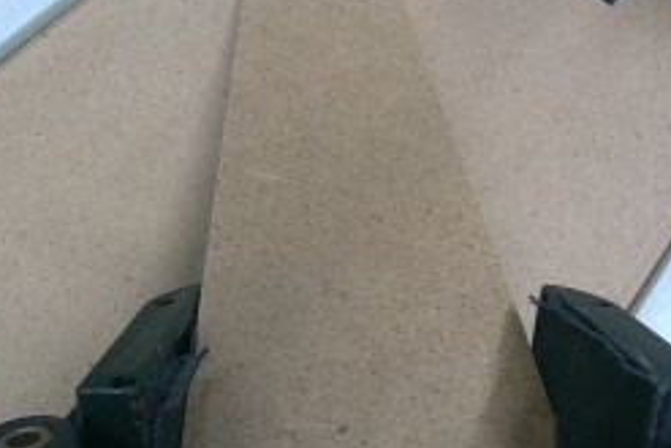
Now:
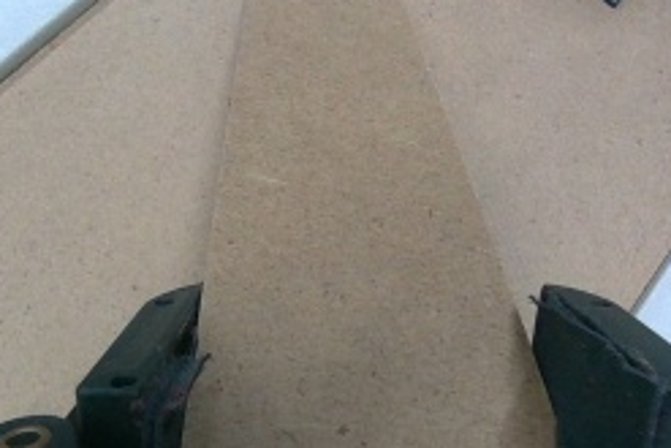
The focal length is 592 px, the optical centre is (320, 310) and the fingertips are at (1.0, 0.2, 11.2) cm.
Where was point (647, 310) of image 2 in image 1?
[655, 301]
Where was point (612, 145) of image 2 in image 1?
[612, 139]
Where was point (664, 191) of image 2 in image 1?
[664, 185]
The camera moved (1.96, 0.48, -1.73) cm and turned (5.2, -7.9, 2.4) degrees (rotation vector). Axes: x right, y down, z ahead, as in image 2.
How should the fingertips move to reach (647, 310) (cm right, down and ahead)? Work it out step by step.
Same point in image 1: (655, 301)
Lens distortion: small
Corrected for the turn = (655, 301) rotated by (-5.2, 7.9, -2.4) degrees = (774, 339)
Shift in x = 774 − 647 = 127 px
Pixels from centre = 774 − 320 = 454 px
Depth = (focal length × move right − pixels from centre × move ahead) / shift = (592 × 1.96 − 454 × (-1.73)) / 127 = (1160.32 − (-785.42)) / 127 = 1945.74 / 127 = 15.3 cm
Right of the camera = (x − centre x) × depth / focal length = (647 − 320) × 15.3 / 592 = 8.5 cm
Down from the camera = (y − centre y) × depth / focal length = (310 − 310) × 15.3 / 592 = 0.0 cm
From the fingertips = (right, down, depth) − fingertips = (8.5, 0.0, 15.3) − (1.0, 0.2, 11.2) = (7.5, -0.2, 4.1) cm
Is that point where the fingertips would close? no
